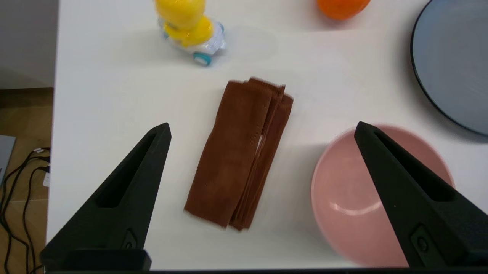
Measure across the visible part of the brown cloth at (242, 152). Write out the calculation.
True span ≈ 8.3 cm
Edge pixels: (207, 140), (271, 162)
Apparent span = √((271 − 207)² + (162 − 140)²) = 68 px
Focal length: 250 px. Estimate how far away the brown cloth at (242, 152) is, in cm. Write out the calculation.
Distance from the camera = focal length × true span / apparent span = 250 × 8.3 / 68 = 30.5 cm
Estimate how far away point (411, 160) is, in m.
0.091
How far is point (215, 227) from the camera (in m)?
0.316
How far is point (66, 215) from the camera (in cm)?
31.9
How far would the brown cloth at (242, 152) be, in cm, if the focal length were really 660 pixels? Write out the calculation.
Distance from the camera = focal length × true span / apparent span = 660 × 8.3 / 68 = 80.6 cm
